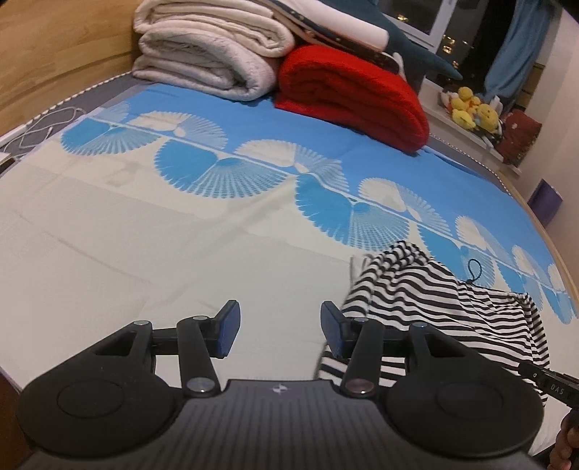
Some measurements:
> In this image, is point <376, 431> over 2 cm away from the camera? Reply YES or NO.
YES
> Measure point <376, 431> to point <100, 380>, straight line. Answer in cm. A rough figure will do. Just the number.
7
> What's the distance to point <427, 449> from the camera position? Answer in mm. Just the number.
37
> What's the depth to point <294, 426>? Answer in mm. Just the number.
48
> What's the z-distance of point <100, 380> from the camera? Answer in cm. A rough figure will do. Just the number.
5
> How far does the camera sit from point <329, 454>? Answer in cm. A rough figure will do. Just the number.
4
